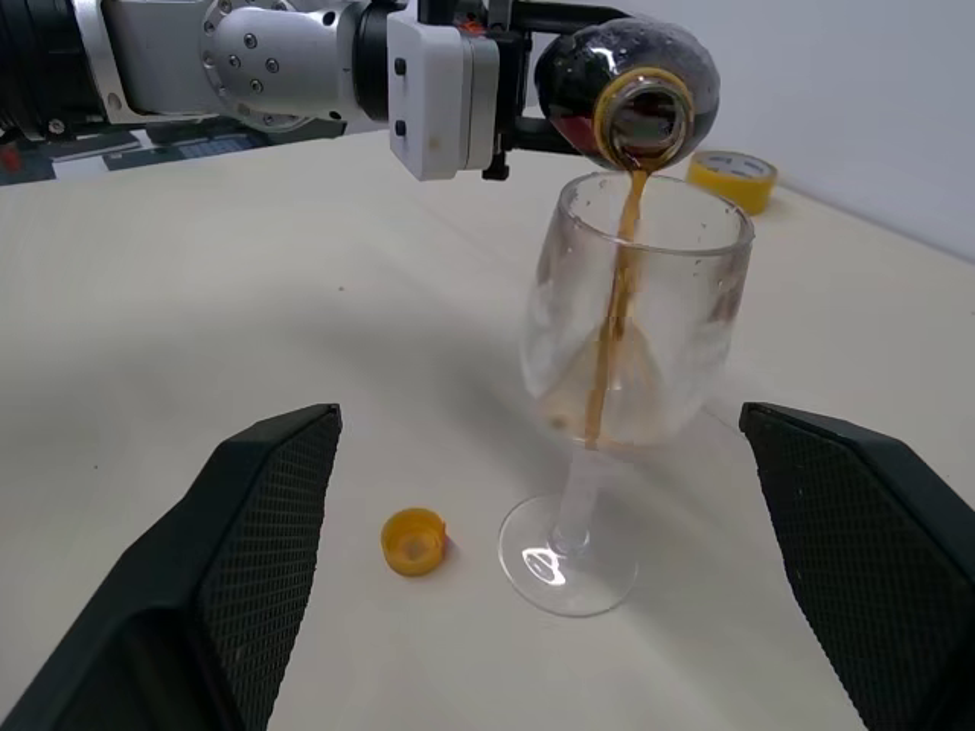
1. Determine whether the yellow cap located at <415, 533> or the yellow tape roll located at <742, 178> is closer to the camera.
yellow cap
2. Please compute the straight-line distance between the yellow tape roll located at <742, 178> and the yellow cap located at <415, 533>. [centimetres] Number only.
49
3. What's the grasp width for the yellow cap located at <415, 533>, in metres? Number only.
0.03
